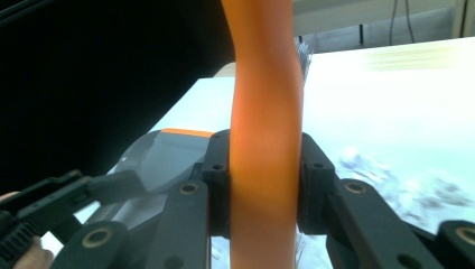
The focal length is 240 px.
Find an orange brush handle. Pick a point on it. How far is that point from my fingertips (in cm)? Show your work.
Where the fingertips would meet: at (256, 148), depth ≈ 11.2 cm
Orange brush handle: at (266, 120), depth ≈ 7.5 cm
Forward = object depth − fingertip depth = 7.5 − 11.2 = -3.7 cm
Right of the fingertips ≈ 0.0 cm
Down from the fingertips ≈ -1.1 cm
Total distance = √(forward² + right² + down²) = √((-3.7)² + 0.0² + (-1.1)²) = 3.9 cm
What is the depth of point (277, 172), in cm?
7.7
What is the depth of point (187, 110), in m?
0.504
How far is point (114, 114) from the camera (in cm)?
116.4
